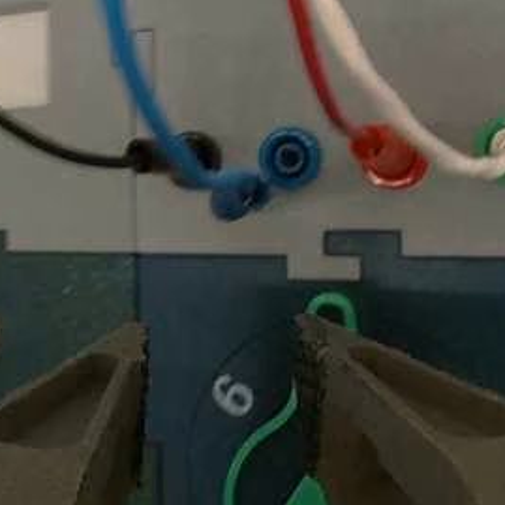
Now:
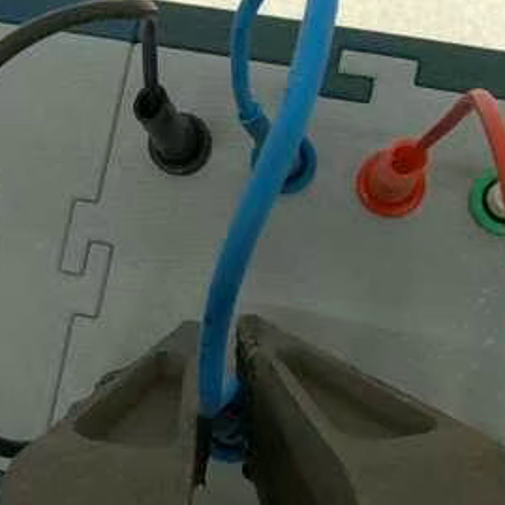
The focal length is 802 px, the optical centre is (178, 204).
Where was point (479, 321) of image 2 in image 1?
out of view
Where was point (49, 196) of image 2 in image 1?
[91, 3]
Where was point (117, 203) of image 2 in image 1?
out of view
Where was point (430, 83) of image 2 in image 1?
out of view
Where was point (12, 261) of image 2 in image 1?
[73, 70]
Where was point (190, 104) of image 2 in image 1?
out of view
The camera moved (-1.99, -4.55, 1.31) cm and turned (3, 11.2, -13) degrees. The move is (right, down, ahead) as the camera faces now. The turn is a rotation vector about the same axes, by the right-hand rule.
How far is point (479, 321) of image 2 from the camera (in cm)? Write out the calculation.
Match in image 1: out of view, so can't triangulate
Depth by eye ≈ 15.9 cm
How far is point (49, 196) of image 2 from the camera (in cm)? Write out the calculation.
Match in image 1: (91, 3)
Lens distortion: small
With the camera's turn undone = (91, 3) rotated by (-3, -11.2, 13) degrees = (-25, 8)
Shift in y = 8 - 196 = -188 px
Pixels from centre = 8 - 204 = -196 px
Depth = (focal length · move down - pixels from centre · move ahead) / shift = (802 · (-4.55) - (-196) · 1.31) / (-188) = (-3649.1 - (-256.76)) / (-188) = -3392.34 / (-188) = 18.0 cm
